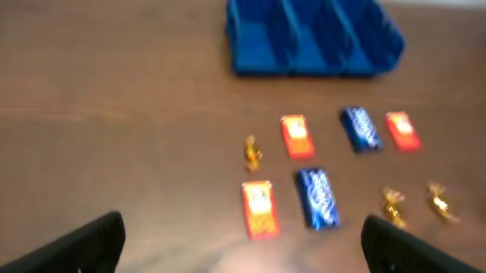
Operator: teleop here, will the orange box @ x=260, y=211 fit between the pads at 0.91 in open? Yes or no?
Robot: no
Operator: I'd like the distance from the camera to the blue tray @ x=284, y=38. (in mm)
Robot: 414 mm
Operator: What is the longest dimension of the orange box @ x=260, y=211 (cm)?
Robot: 7.0 cm
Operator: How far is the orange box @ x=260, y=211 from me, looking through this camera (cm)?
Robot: 30.8 cm
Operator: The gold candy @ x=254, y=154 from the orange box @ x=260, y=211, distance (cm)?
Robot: 8.0 cm
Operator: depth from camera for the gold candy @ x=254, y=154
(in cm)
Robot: 34.9 cm
